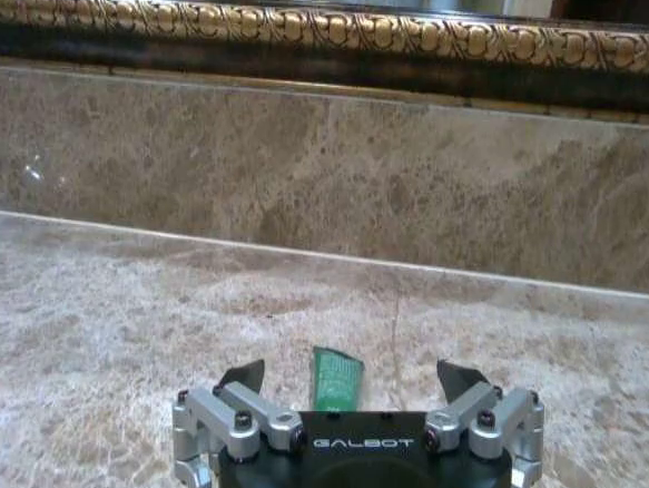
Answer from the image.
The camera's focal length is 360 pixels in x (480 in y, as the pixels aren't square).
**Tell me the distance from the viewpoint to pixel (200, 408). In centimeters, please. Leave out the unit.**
13.7

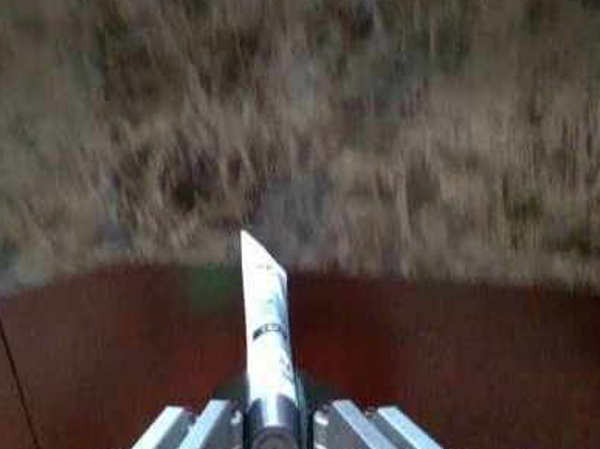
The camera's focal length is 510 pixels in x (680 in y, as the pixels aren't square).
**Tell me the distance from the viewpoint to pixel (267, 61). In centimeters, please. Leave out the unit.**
30.6

